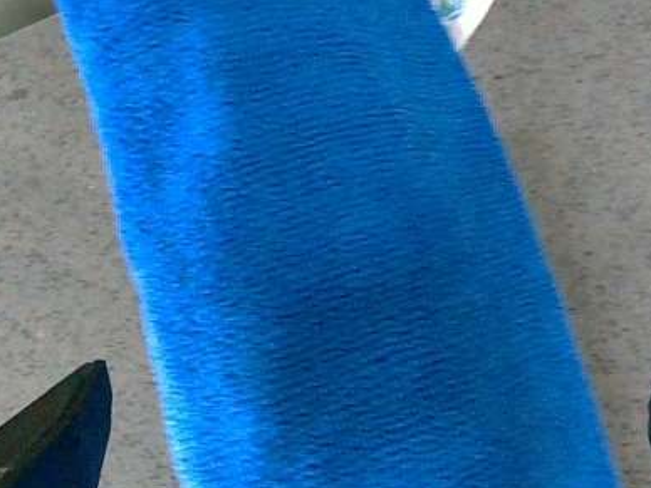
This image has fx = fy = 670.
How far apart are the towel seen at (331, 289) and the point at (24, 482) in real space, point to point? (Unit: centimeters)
7.6 cm.
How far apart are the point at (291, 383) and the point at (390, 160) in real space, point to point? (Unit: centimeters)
5.6 cm.
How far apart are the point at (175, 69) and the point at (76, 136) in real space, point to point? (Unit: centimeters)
23.7 cm.
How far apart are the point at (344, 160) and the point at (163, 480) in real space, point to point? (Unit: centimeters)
21.9 cm.
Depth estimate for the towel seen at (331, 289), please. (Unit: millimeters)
139 mm.
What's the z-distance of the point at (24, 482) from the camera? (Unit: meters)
0.074 m.
